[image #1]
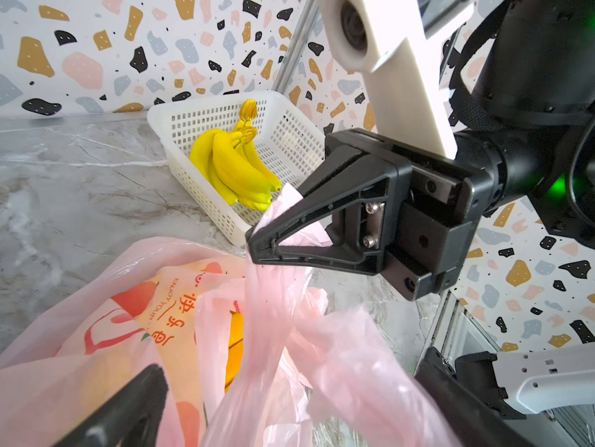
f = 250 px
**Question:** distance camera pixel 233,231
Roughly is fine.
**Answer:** 0.40 m.

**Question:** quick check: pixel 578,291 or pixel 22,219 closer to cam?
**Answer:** Pixel 22,219.

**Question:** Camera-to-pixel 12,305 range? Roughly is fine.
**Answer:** 0.26 m.

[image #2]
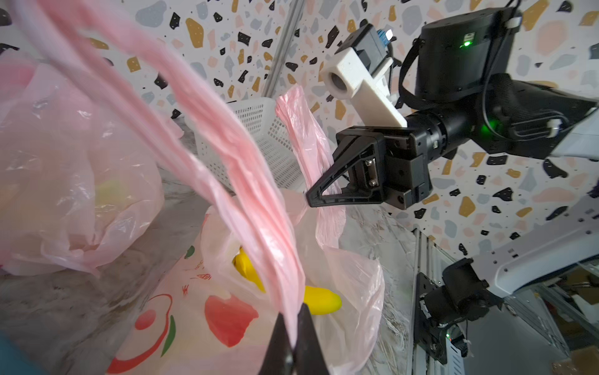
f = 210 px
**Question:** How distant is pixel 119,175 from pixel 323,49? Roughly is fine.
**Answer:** 0.70 m.

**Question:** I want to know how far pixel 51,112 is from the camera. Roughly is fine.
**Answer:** 0.20 m.

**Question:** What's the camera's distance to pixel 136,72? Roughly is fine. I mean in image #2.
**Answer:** 0.44 m.

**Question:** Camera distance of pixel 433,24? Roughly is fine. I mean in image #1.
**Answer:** 0.10 m.

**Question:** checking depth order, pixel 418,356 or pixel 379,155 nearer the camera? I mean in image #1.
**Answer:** Pixel 379,155.

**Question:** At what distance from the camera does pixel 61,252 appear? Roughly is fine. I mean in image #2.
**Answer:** 0.19 m.

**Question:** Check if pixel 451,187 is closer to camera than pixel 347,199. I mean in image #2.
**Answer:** No.

